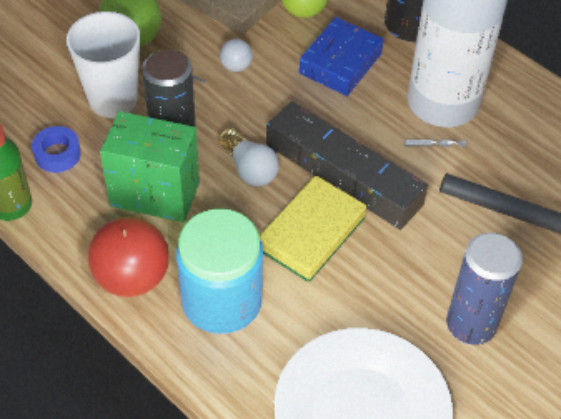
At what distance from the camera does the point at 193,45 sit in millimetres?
1354

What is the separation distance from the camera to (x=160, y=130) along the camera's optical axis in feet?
3.753

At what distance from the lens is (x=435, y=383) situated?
42.07 inches

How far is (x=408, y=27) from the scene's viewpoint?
52.74 inches

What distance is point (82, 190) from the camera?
1.219 m

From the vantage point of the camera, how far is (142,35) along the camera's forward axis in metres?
1.309

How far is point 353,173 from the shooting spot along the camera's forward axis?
3.905 feet

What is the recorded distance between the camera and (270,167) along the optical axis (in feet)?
3.923

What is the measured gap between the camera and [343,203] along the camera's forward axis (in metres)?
1.185

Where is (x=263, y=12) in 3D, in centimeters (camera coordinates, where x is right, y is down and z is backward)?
(-2.1, -25.1, -138.1)
